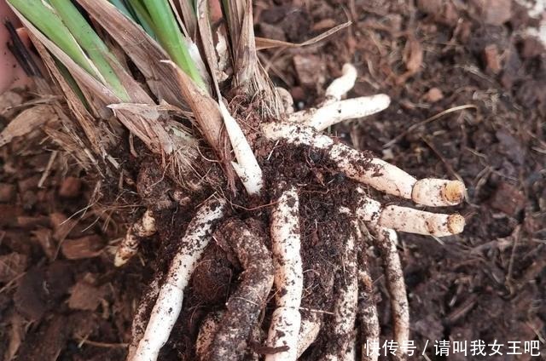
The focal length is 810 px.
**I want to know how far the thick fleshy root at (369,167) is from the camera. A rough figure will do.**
29 cm

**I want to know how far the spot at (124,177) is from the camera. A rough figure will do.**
31 cm

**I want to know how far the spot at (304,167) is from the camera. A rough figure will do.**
29 cm

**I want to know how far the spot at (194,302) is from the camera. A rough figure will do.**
29 cm

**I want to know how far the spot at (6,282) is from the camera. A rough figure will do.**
35 cm

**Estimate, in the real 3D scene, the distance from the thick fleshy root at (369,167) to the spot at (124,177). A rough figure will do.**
10 cm

